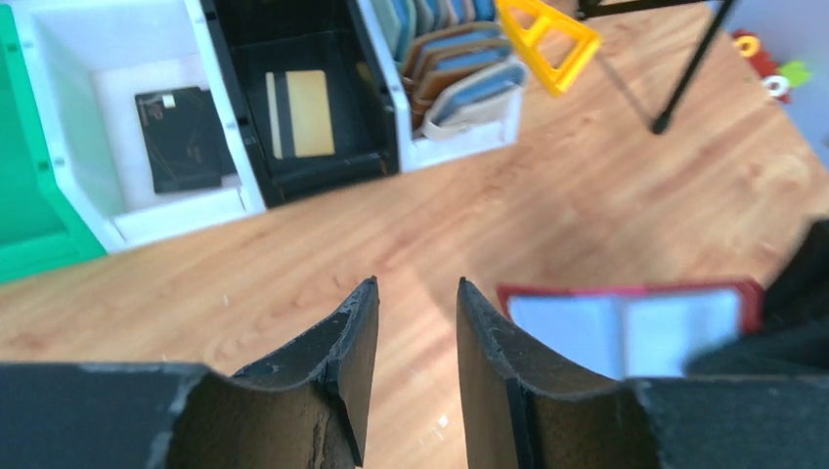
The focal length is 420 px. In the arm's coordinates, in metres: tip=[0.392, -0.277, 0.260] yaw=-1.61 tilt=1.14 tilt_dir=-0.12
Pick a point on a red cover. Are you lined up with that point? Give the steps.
Red cover: pixel (750, 288)
Going straight down, the gripper lands at: (369, 320)
Offset right in the image ≈ 0.210 m
Offset up in the image ≈ 0.013 m
Image right, in the arm's axes = (cos(yaw), sin(yaw)) = (cos(-1.61), sin(-1.61)) = (-0.039, -0.999)
Image up, in the arm's axes = (-sin(yaw), cos(yaw)) = (0.999, -0.039)
Move = offset right · image right + offset up · image up = 0.210 · (-0.039, -0.999) + 0.013 · (0.999, -0.039) = (0.005, -0.210) m
Target = tip + move = (0.392, -0.277) + (0.005, -0.210) = (0.397, -0.487) m
Length of the move = √(0.005² + (-0.210)²) = 0.210 m
Lined up (within 0.02 m)? 0.210 ≥ 0.02, so no
